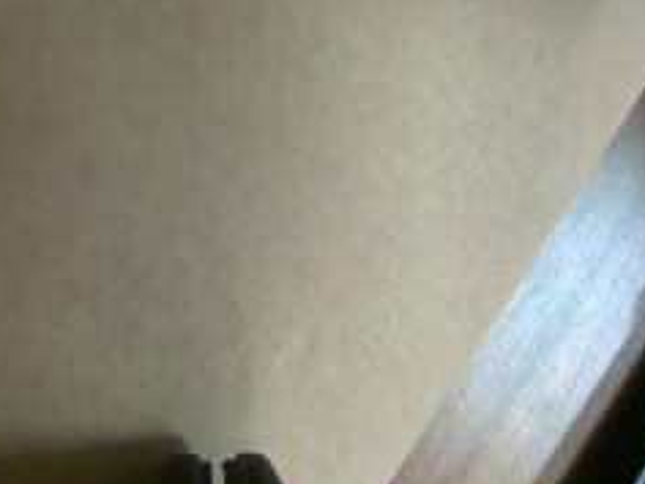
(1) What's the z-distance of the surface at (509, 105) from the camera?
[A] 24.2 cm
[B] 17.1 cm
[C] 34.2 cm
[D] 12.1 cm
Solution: [D]
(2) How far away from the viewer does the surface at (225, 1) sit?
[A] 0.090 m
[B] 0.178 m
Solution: [A]
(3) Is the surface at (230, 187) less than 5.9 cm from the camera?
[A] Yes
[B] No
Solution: [B]
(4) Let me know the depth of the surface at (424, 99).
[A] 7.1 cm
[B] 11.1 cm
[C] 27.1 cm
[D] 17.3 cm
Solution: [B]
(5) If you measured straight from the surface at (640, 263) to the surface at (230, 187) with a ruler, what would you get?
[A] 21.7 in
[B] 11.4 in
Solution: [B]
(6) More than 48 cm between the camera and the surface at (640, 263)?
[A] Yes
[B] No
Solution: [B]
